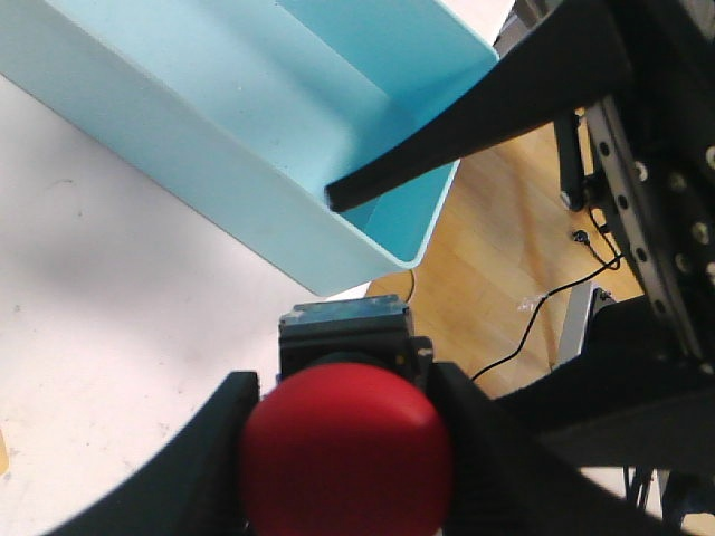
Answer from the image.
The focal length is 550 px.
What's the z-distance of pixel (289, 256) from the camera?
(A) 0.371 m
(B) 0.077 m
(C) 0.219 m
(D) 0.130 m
A
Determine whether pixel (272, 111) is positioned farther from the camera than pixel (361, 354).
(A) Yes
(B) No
A
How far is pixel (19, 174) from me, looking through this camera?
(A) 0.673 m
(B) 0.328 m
B
